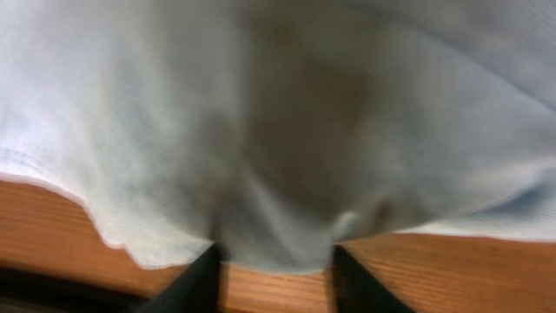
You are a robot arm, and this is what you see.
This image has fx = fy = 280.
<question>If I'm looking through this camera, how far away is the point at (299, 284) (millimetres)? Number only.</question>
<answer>140</answer>
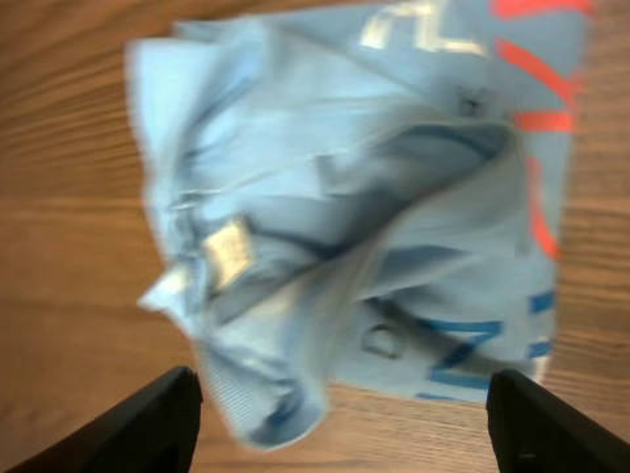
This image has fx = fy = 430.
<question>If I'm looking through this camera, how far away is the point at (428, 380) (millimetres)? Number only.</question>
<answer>190</answer>
